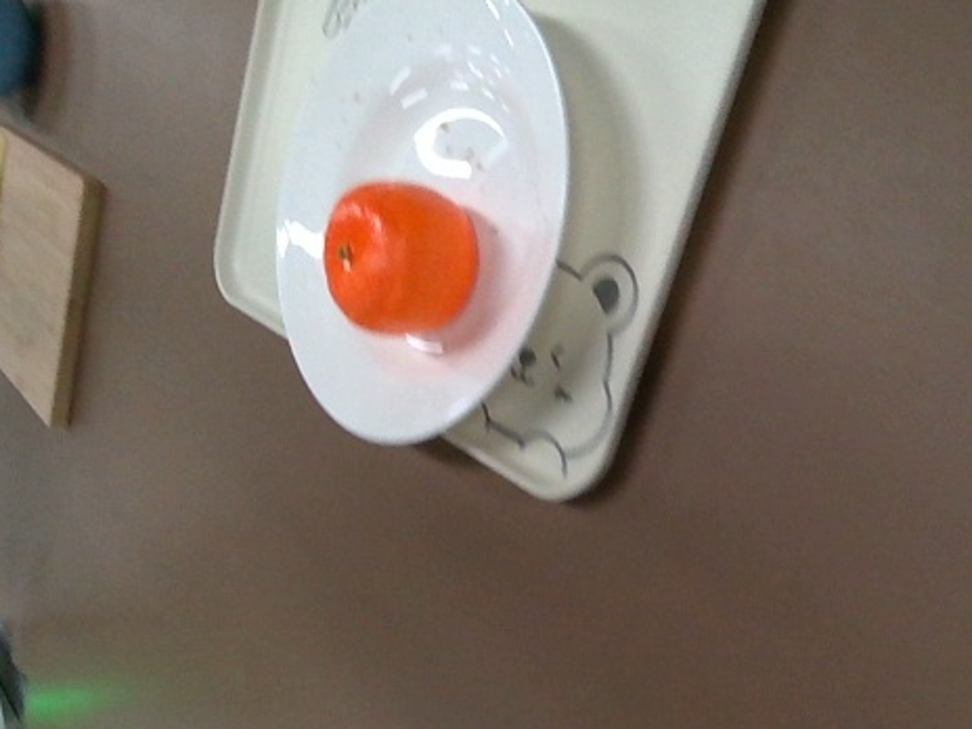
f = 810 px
(1) From the camera's view, compared with the orange at (399, 244), is the cutting board at (21, 319) right or left?
Solution: Left
(2) Relative to the plate at (436, 93), is the cutting board at (21, 319) up or down in the image?
Solution: Down
(3) Looking at the gripper camera image, is the orange at (399, 244) narrower than 4 cm?
Solution: No
